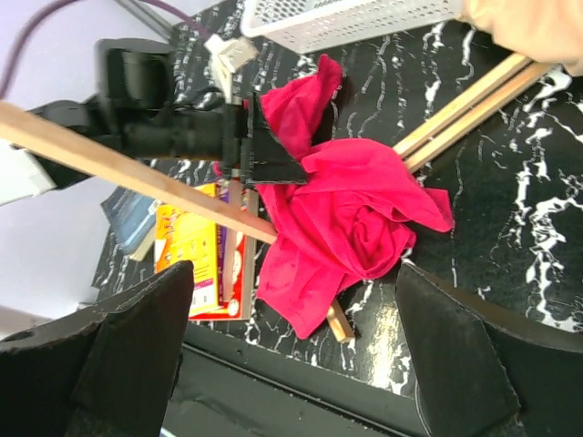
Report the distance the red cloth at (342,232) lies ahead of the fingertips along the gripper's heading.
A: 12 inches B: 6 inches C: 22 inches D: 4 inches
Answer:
B
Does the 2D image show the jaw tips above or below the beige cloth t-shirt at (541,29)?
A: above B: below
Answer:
B
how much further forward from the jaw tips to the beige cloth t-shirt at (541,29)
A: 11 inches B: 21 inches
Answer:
A
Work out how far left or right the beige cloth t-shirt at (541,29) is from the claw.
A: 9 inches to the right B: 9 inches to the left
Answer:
A
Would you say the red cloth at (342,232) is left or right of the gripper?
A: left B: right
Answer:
B
